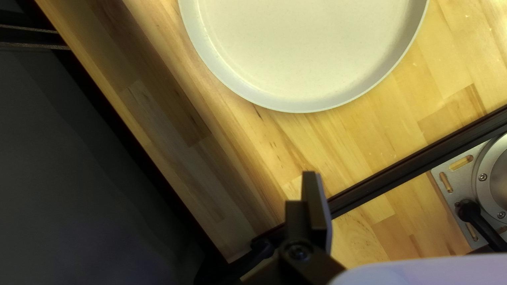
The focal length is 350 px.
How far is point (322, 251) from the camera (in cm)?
10.3
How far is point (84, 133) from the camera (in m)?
0.489
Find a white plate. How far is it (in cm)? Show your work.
Location: (299, 54)
Opposite edges: (200, 56), (402, 56)
Span in pixels = 402 - 200 = 202 px
Real span ~ 21.2 cm
Distance = focal length * real span / span in pixels = 350 * 21.2 / 202 = 36.7 cm
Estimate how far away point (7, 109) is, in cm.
41.8
